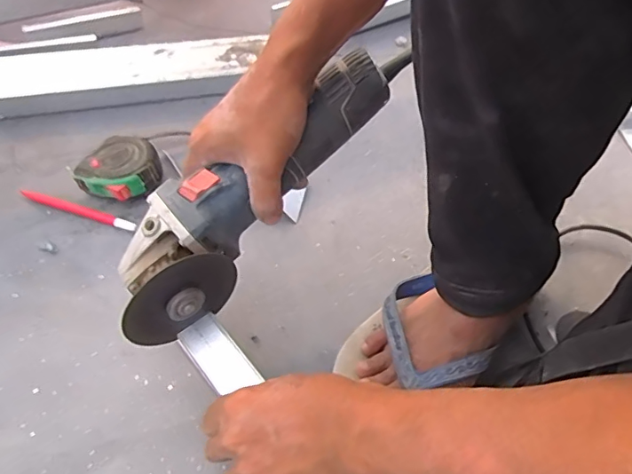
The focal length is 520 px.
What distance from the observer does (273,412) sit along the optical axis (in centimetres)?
35.1

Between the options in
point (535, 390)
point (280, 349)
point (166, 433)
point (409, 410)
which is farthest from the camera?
point (280, 349)

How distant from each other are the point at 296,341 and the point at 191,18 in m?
0.562

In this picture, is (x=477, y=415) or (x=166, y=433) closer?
(x=477, y=415)

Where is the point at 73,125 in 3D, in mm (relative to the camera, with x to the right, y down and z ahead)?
(-309, -142, 682)

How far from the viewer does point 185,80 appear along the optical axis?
2.241ft

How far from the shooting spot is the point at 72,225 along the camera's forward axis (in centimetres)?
58.0

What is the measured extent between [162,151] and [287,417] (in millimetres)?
410

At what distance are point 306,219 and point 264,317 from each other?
0.132m

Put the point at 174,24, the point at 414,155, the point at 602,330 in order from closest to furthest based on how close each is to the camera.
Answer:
the point at 602,330
the point at 414,155
the point at 174,24

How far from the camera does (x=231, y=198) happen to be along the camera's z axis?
0.408 m

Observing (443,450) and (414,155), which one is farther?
(414,155)

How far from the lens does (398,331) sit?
45.8 centimetres

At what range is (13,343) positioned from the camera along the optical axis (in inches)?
19.33

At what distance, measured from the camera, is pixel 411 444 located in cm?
27.7

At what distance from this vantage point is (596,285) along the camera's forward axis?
1.868ft

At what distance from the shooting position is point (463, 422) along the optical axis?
0.258m

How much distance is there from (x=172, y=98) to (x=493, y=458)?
1.992ft

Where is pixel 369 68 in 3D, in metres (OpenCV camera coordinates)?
(0.045, -0.140, 0.426)

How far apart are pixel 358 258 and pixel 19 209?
37.5 cm

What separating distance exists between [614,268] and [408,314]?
26.5 cm

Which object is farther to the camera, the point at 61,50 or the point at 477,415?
the point at 61,50

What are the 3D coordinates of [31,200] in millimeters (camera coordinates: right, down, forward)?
(-315, -41, 596)
